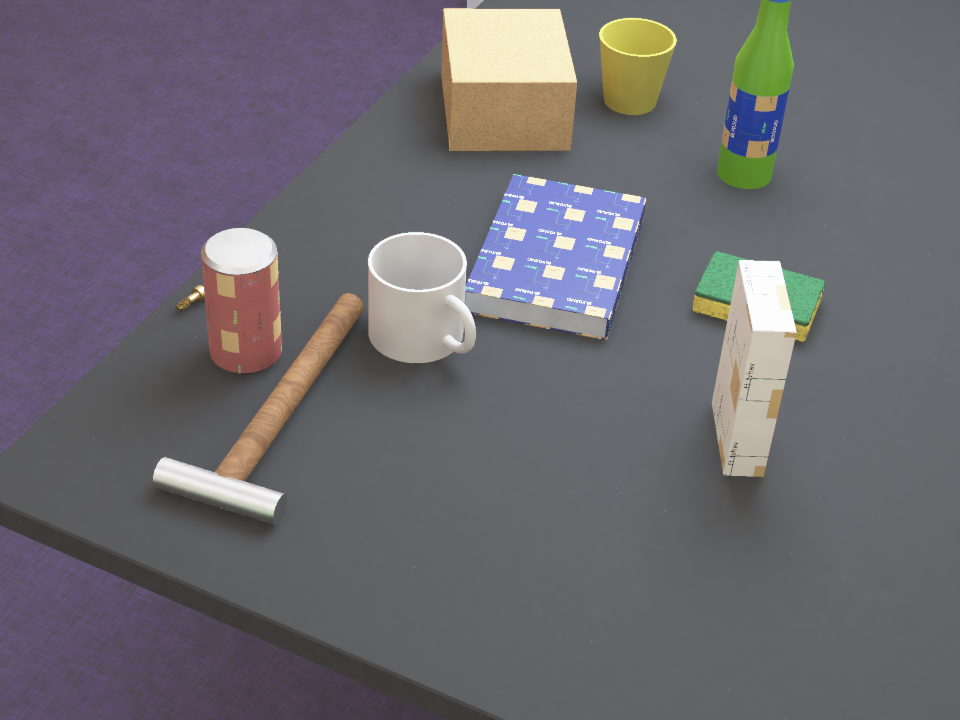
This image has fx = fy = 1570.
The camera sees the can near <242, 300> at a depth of 1.37 m.
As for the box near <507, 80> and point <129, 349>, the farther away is the box near <507, 80>.
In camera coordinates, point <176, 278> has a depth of 2.61 m.
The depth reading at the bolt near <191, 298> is 1.49 m.
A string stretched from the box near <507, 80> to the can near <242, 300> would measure 0.46 m.
